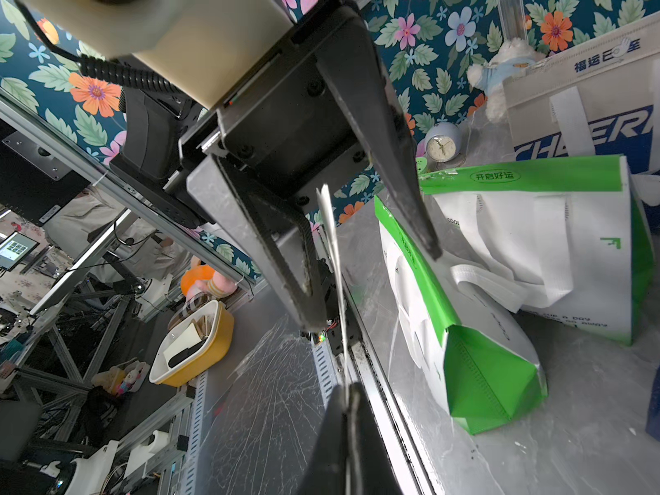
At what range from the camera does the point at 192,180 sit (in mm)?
132

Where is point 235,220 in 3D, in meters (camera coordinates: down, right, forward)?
(-0.011, -0.042, 0.126)

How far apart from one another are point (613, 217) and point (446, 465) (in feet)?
1.125

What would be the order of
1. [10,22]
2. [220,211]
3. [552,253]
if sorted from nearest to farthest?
[220,211] → [552,253] → [10,22]

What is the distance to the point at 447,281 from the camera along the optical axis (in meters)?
0.247

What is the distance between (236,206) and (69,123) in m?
0.772

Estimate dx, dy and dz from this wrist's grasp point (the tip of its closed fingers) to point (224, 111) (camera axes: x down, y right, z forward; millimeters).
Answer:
(-106, -52, 29)

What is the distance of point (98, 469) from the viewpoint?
808 mm

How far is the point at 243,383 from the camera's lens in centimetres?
70.0

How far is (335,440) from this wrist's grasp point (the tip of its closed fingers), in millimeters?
24

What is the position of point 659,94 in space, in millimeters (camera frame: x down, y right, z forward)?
(-144, 332, 261)

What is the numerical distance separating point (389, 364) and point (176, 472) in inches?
22.33

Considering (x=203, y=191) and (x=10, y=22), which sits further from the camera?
(x=10, y=22)

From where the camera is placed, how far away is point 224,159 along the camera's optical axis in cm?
13.1

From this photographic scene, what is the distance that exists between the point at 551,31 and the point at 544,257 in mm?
669

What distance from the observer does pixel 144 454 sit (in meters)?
0.767

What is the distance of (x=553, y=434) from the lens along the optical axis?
32.8 centimetres

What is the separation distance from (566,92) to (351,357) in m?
0.504

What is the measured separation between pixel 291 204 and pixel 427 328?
7.06 inches

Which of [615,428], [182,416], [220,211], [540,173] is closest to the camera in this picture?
[220,211]

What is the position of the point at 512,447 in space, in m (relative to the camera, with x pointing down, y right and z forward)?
(0.234, 0.229, 0.344)

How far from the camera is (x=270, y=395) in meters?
0.627

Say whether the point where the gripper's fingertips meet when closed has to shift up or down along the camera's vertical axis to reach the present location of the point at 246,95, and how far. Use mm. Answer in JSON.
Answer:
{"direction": "up", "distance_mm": 110}

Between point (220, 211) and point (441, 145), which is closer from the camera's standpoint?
point (220, 211)

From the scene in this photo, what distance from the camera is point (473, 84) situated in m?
0.655

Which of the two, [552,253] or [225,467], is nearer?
[552,253]

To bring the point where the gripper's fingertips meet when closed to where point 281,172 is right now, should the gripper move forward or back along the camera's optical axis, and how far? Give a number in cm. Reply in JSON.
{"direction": "forward", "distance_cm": 5.1}
